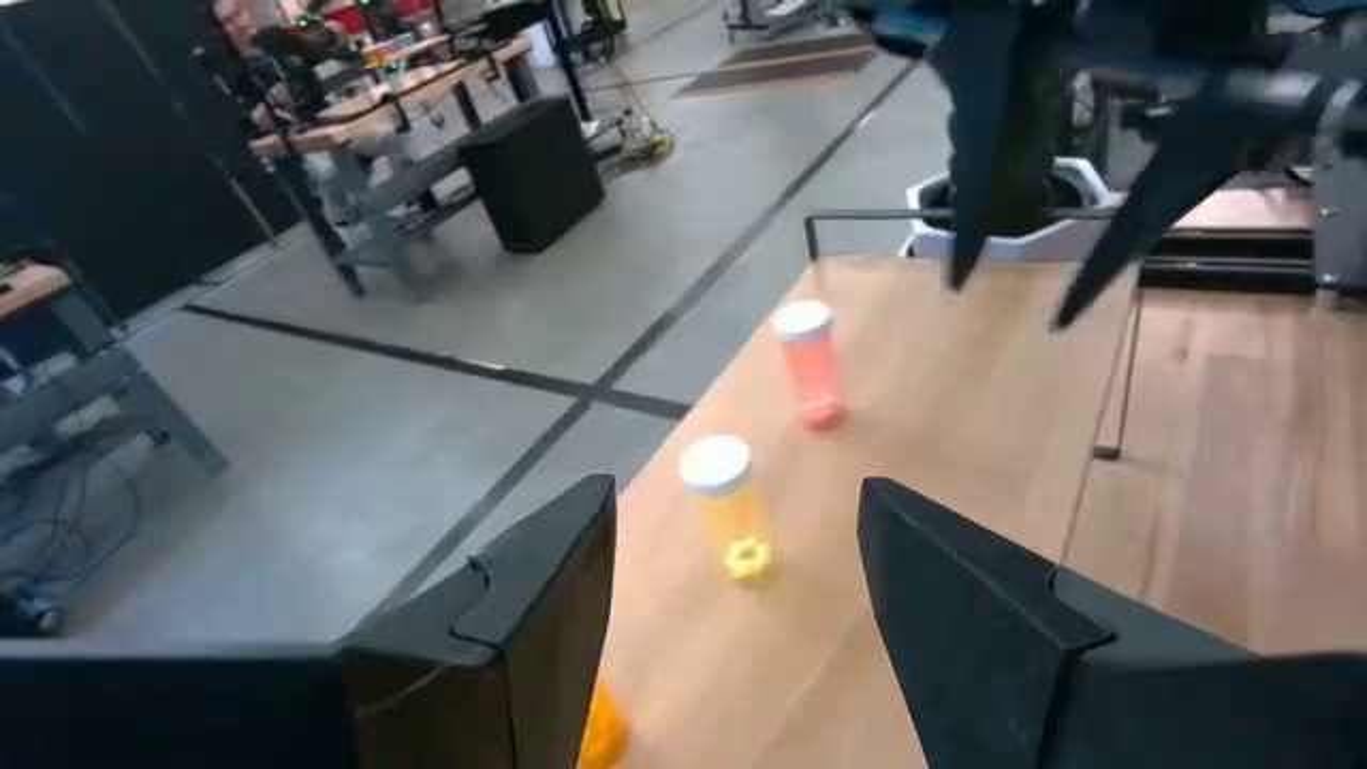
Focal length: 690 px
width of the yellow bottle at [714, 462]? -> 22 mm
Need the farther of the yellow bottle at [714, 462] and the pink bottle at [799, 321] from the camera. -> the pink bottle
